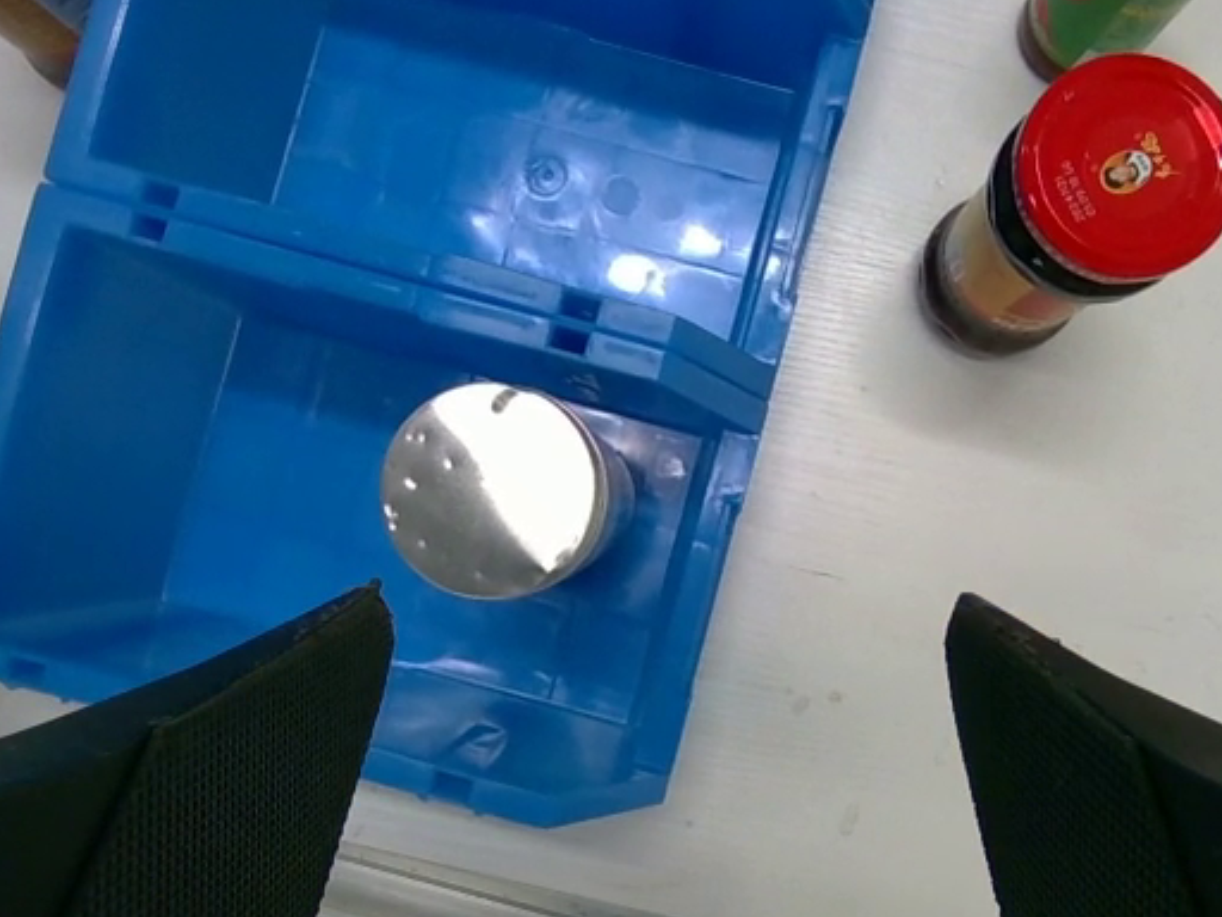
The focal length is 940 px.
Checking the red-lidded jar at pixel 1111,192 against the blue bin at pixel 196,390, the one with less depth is the red-lidded jar.
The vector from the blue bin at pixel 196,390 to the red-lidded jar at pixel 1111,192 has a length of 14 inches.
